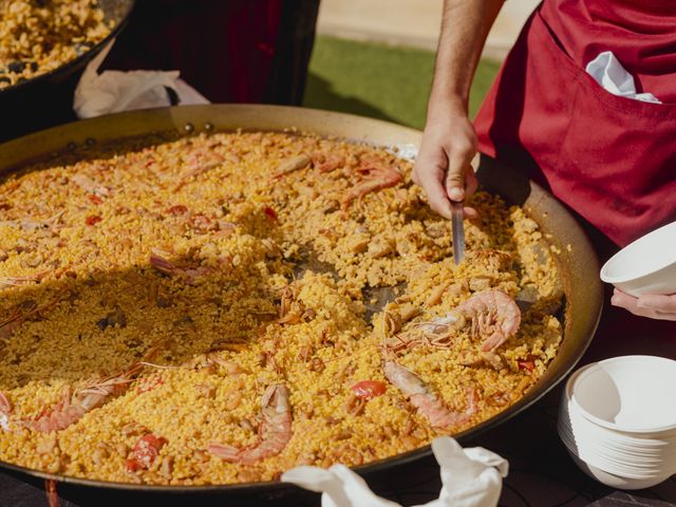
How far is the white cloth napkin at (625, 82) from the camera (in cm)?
198.7
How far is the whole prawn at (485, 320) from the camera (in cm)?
169.8
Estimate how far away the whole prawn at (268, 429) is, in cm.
144.5
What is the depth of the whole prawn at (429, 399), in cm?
152.1
